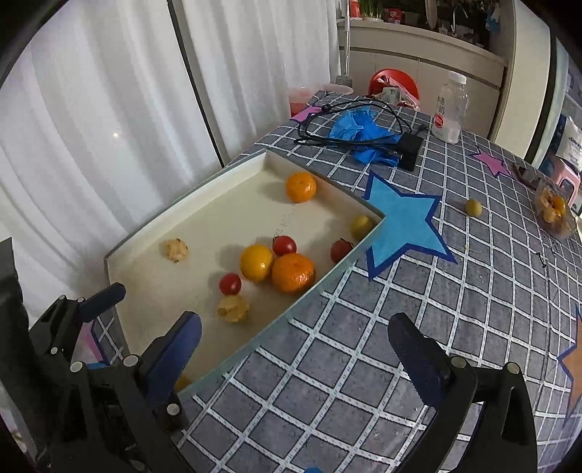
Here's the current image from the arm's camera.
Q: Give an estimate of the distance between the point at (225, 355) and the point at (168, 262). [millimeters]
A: Roughly 139 mm
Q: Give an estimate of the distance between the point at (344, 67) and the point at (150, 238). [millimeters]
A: Roughly 1551 mm
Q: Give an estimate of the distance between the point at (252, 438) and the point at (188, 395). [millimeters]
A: Roughly 67 mm
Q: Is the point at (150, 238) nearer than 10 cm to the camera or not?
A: No
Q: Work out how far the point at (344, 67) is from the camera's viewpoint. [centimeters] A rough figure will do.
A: Roughly 110 cm
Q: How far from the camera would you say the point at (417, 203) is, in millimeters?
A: Roughly 264 mm
